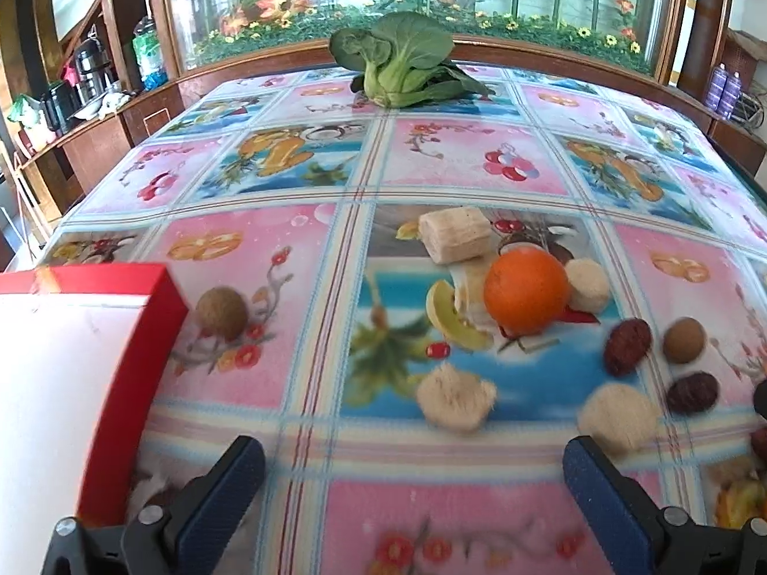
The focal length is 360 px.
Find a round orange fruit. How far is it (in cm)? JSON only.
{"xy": [527, 288], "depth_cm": 12.5}
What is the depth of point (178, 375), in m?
0.130
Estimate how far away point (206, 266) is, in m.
0.168
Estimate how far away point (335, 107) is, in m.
0.307
